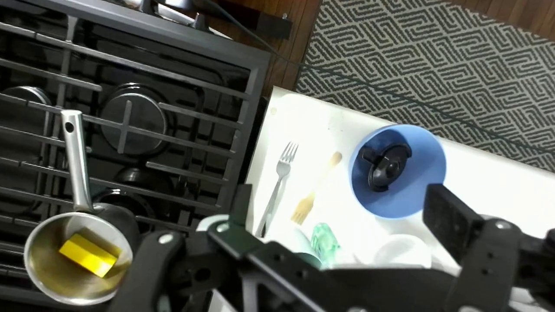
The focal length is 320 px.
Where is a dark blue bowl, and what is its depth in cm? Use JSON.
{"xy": [397, 203], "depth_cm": 59.9}
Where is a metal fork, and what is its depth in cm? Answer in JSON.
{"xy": [288, 155], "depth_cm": 59.2}
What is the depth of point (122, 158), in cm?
56.8
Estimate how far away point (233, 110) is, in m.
0.56
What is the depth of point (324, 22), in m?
1.47
